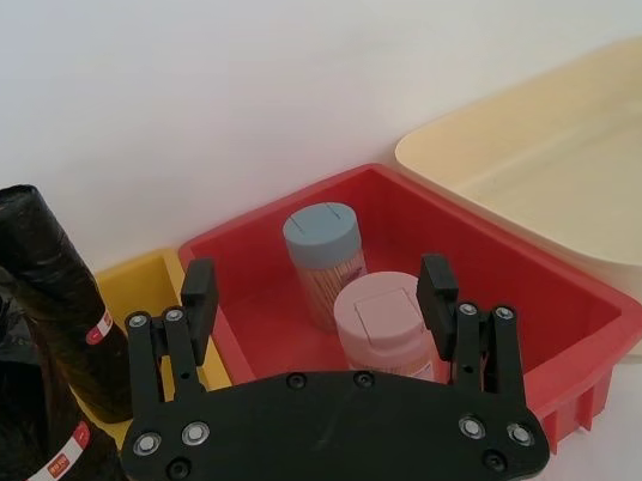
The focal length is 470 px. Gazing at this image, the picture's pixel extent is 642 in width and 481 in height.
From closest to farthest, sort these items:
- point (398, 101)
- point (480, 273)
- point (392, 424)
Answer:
1. point (392, 424)
2. point (480, 273)
3. point (398, 101)

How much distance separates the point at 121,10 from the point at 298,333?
0.839 feet

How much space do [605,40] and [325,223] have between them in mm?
417

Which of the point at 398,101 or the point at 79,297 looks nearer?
the point at 79,297

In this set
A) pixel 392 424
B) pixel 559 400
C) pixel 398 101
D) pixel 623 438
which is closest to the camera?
pixel 392 424

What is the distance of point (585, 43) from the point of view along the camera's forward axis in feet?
1.673

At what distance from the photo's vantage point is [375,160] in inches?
17.38

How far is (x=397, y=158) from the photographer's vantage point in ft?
1.372

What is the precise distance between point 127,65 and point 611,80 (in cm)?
51.3

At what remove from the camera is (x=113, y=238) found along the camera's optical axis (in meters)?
0.362

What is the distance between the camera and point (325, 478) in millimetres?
103

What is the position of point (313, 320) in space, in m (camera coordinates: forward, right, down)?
(0.372, -0.006, 0.062)

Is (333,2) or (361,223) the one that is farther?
(361,223)

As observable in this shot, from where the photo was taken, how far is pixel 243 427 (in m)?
0.113

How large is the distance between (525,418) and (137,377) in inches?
4.18

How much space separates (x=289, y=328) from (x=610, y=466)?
0.219 m

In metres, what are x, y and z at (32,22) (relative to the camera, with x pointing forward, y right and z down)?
(0.275, -0.175, -0.133)

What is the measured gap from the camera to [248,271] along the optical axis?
1.325ft

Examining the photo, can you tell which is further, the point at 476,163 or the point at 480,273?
the point at 476,163

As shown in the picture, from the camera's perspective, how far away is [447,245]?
36.3 centimetres

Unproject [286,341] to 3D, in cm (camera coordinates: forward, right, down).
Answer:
(36.0, -2.6, 7.7)

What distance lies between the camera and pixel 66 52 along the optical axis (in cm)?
29.1

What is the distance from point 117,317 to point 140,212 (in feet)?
0.278
